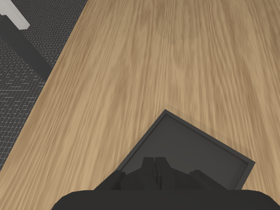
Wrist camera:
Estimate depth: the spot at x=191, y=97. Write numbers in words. thirty-five centimetres
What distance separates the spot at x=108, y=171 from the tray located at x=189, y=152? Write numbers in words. fifteen centimetres
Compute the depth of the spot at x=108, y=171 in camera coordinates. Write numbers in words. thirty-one centimetres
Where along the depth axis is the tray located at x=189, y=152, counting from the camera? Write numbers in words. thirty centimetres
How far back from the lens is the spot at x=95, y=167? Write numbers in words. thirty-two centimetres
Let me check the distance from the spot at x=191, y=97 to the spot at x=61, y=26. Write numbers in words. two hundred fifty-six centimetres
